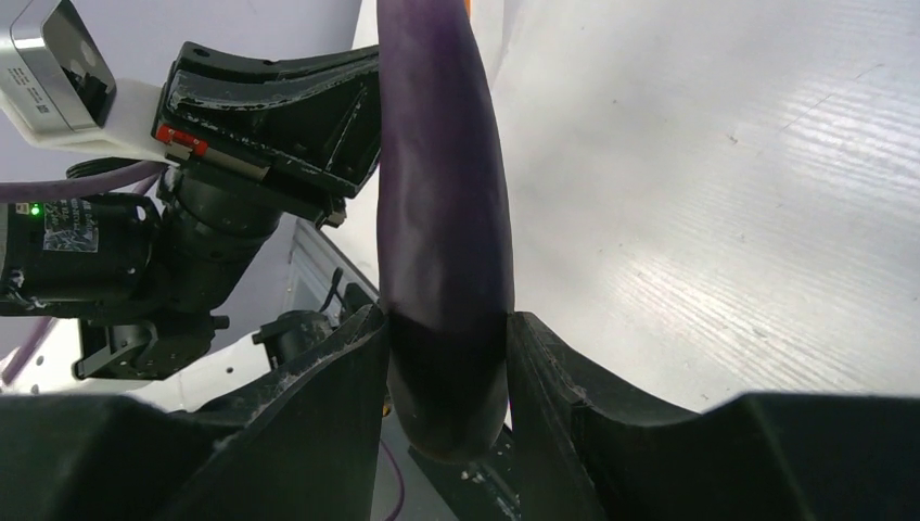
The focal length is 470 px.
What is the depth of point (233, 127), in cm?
21.6
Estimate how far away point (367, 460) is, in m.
0.098
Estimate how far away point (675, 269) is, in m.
0.326
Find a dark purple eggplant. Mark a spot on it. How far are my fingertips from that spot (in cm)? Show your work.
Where the fingertips would meet: pixel (448, 316), depth ~ 14.9 cm
Dark purple eggplant: pixel (444, 206), depth ~ 13.8 cm
Forward = object depth - fingertip depth = 13.8 - 14.9 = -1.1 cm
Right of the fingertips ~ -0.1 cm
Down from the fingertips ~ -3.3 cm
Distance = sqrt(forward**2 + right**2 + down**2) = sqrt((-1.1)**2 + (-0.1)**2 + (-3.3)**2) = 3.5 cm
